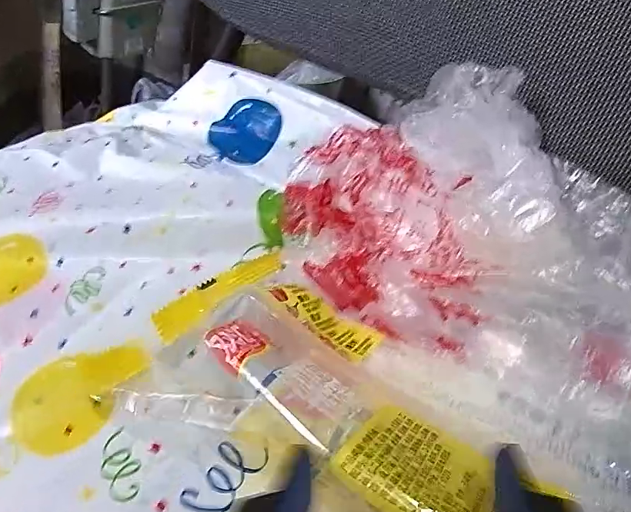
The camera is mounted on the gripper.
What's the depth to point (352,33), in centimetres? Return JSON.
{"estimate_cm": 24.6}

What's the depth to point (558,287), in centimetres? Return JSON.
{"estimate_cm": 15.7}

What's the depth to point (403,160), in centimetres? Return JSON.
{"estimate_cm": 18.1}

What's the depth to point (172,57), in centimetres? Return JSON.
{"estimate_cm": 98.9}

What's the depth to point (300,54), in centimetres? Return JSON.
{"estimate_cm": 27.6}

